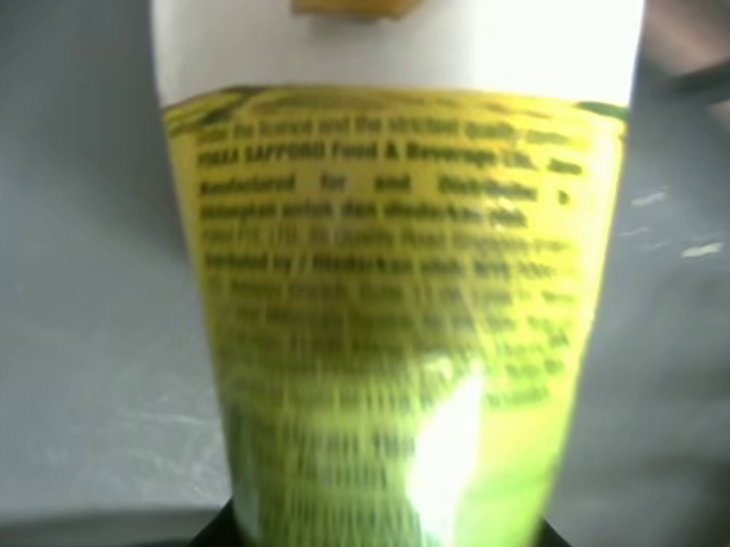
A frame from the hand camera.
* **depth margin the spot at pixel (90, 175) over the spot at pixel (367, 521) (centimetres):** 6
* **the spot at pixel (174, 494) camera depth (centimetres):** 14
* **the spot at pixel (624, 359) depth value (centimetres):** 15
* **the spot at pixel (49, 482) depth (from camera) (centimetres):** 13
